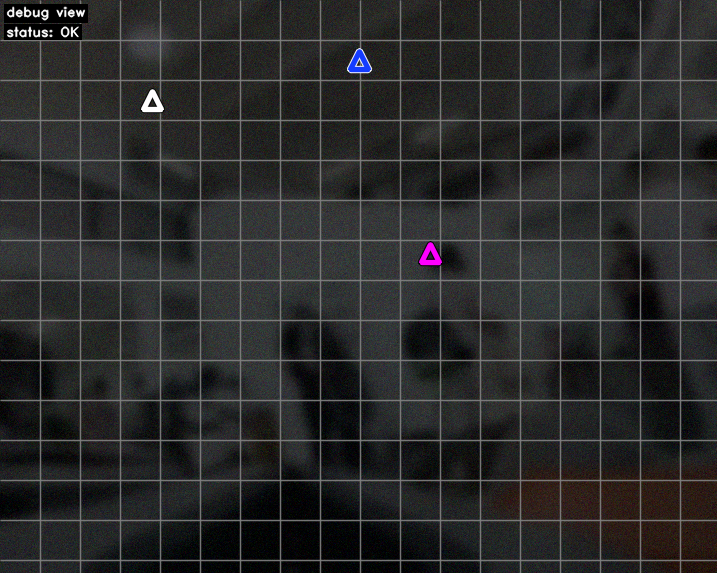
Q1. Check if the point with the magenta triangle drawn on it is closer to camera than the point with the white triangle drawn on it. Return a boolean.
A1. True

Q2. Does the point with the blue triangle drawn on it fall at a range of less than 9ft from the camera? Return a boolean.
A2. False

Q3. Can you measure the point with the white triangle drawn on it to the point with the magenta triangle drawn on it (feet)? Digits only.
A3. 16.4

